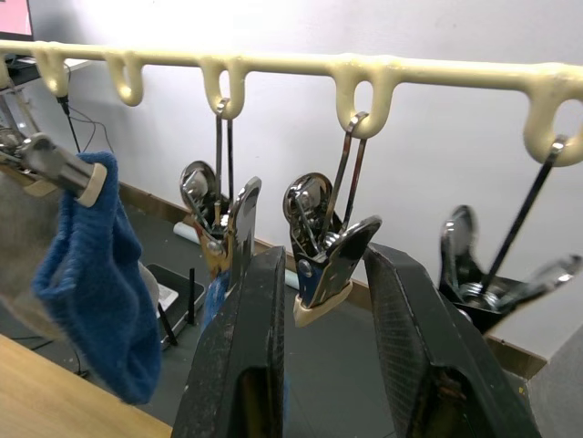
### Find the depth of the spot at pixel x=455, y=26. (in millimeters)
approximately 687 mm

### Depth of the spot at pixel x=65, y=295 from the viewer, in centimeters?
approximately 17.1 cm

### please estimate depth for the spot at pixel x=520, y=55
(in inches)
approximately 26.2 in

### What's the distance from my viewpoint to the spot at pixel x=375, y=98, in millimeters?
approximately 120 mm

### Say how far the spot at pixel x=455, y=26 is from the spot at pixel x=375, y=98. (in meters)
approximately 0.717 m

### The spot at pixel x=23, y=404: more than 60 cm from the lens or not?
no

